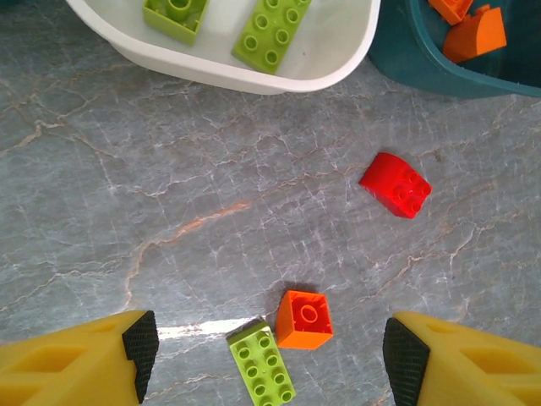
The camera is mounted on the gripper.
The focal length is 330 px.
| the red lego at (x=399, y=188) left or right of hand | right |
| remaining stroke from the gripper tips to the red lego at (x=399, y=188) (inches) | 6.5 |
| required end effector move to reach the white tub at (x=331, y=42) (inches) | right 1.5, up 2.9, forward 6.7 |
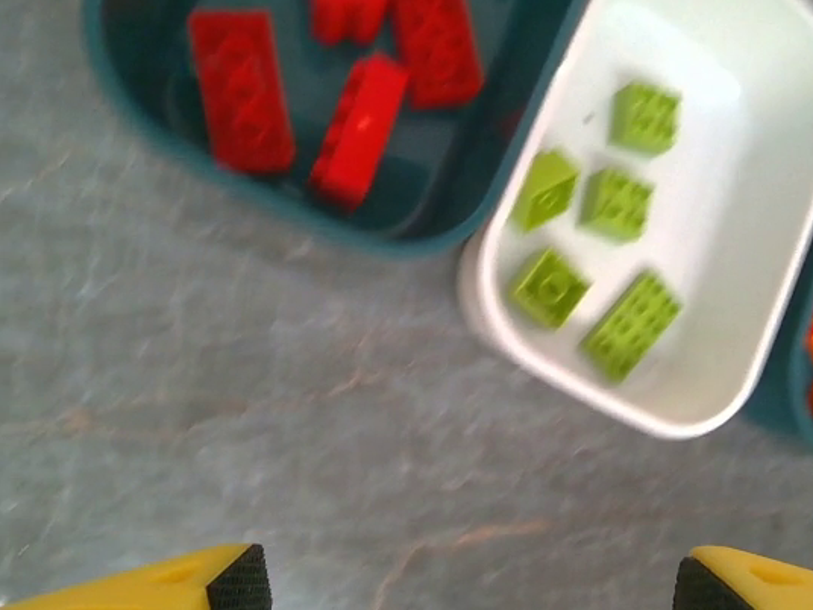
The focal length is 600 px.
| the red lego brick at (x=234, y=47) left or right of hand | left |
| remaining stroke from the gripper tips to the green brick at (x=631, y=328) (inches) | 9.5 |
| required end effector move to reach the white container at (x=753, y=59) (inches) | right 6.7, up 3.0, forward 13.2 |
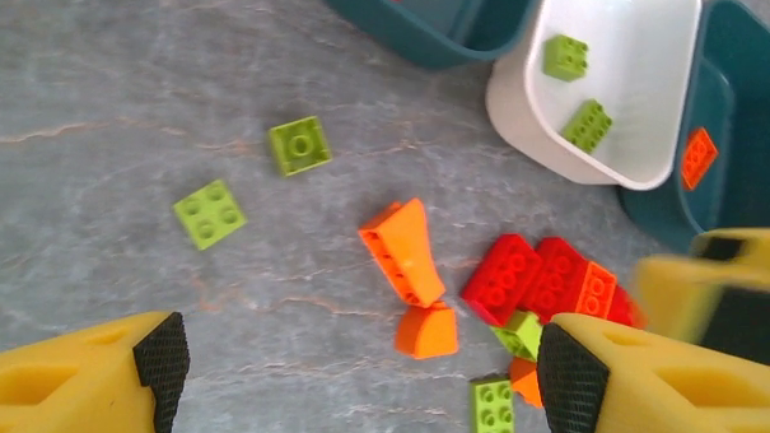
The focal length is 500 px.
| the orange curved brick at (x=427, y=330) left or right of hand | right |
| remaining stroke from the gripper tips to the small green brick at (x=211, y=215) (inches) | 7.1 |
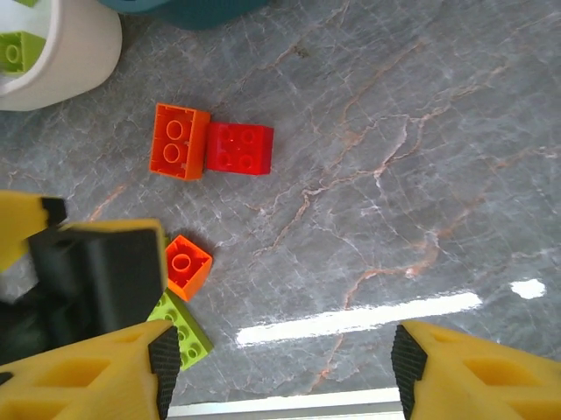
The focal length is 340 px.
| the red plastic brick at (x=238, y=148) left or right of hand | left |
| remaining stroke from the gripper tips to the red plastic brick at (x=238, y=148) (inches) | 5.8 |
